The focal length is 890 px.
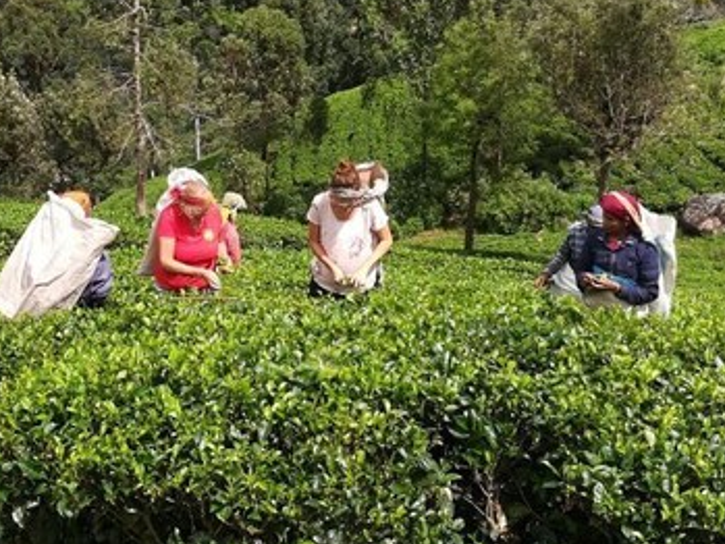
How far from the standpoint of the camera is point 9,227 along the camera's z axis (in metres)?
15.2

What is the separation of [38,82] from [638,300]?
143ft

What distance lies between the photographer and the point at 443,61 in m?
27.0

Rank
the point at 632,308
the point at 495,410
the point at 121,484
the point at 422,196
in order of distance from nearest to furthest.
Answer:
the point at 121,484 < the point at 495,410 < the point at 632,308 < the point at 422,196

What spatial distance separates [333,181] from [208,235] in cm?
124

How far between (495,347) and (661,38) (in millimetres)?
21694

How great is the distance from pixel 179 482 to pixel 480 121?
23.6 metres

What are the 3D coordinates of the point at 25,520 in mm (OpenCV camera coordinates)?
(-1901, 1380, 5104)

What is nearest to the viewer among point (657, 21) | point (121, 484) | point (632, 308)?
point (121, 484)

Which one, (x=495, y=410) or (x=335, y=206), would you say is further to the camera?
(x=335, y=206)

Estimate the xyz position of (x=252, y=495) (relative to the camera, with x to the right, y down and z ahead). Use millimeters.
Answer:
(-589, 1157, 4830)

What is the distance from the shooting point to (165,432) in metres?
5.06

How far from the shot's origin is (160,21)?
2034cm

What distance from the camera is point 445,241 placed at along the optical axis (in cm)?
3324

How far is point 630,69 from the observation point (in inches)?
1024

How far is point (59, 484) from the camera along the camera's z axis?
4.87m

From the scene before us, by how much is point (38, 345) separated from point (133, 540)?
1.61 metres

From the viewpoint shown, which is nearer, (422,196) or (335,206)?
(335,206)

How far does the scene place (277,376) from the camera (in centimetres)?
554

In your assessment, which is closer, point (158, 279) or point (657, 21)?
point (158, 279)

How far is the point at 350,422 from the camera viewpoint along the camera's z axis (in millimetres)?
5162

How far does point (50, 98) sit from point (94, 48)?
6.29 meters

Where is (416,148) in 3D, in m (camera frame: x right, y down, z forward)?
(2.50, -5.86, 41.50)
